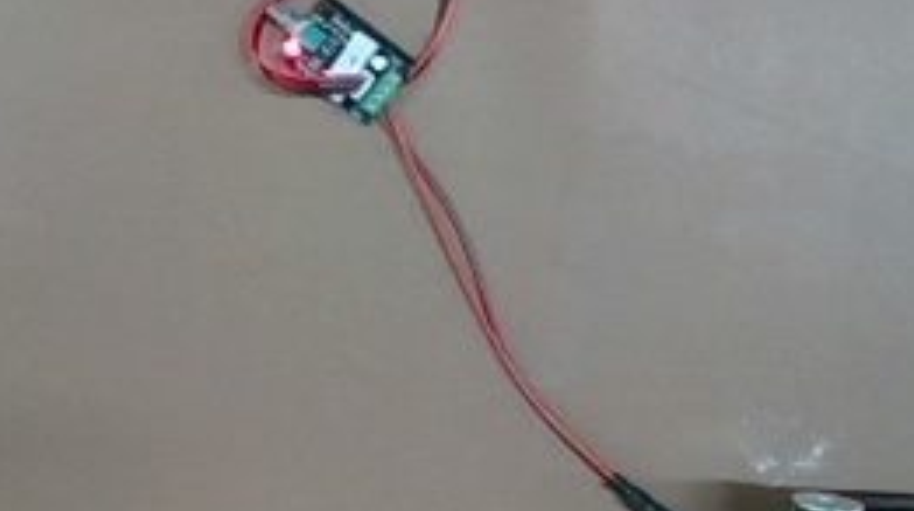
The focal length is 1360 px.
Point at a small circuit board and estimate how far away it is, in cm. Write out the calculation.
Pixel: (337, 40)
Edges: (301, 22), (390, 96)
Size in the image = sqrt((390 - 301)^2 + (96 - 22)^2) = 116 px
True size ≈ 4.9 cm
Depth = focal length * true size / size in the image = 1360 * 4.9 / 116 = 57.4 cm
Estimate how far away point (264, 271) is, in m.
0.59
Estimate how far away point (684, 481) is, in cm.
59.7
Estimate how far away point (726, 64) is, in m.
0.59
